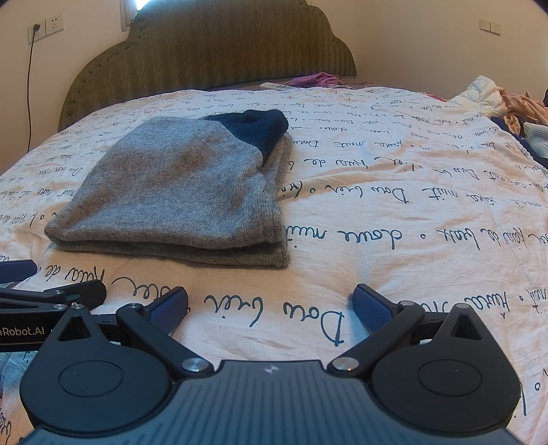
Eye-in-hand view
(1) Q: distance between the surface at 366,39 and the surface at 258,230, in cm? Answer in a sentence.
Solution: I get 232.8 centimeters.
(2) Q: distance between the surface at 169,194 and the surface at 243,166, in cm? Answer in a sentence.
Solution: I get 6.3 centimeters.
(3) Q: distance between the surface at 471,160 and the surface at 243,85, in cm? Answer in a sentence.
Solution: I get 123.5 centimeters.
(4) the depth at the surface at 98,241, in cm? Answer in a sentence.
Solution: The surface at 98,241 sits about 16.2 centimeters away.
(5) Could you estimate how far the surface at 471,160 is from the camera, in cm? Tell me briefly.
Solution: Roughly 28.2 centimeters from the viewpoint.
(6) In this picture, how far from the camera is the surface at 366,39, in cm? Tell me briefly.
Solution: 161.5 centimeters from the camera.
